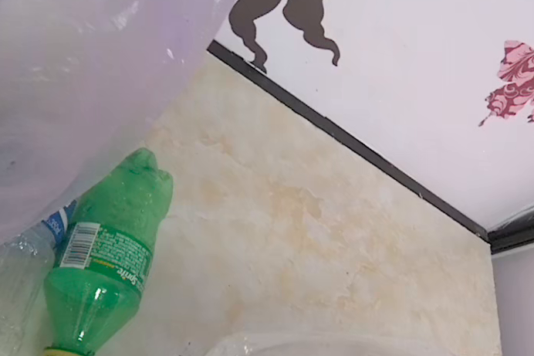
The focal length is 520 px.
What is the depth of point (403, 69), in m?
0.62
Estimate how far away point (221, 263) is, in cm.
46.9
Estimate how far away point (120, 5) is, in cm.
10.5
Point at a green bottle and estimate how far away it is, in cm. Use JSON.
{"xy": [96, 281], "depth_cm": 32.3}
